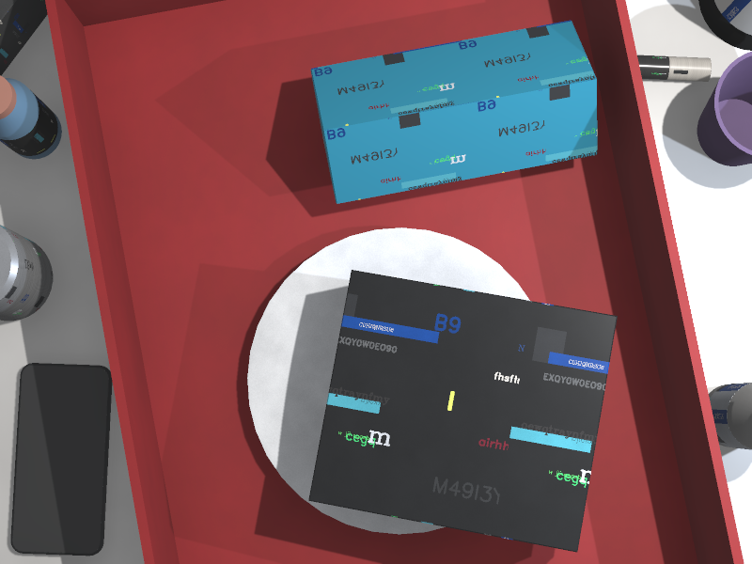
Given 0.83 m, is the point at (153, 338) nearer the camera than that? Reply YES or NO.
NO.

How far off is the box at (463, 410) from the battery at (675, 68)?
0.33 m.

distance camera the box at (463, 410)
1.01 m.

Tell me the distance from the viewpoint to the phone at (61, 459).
1.10 m.

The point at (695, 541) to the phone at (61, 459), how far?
0.48 m.

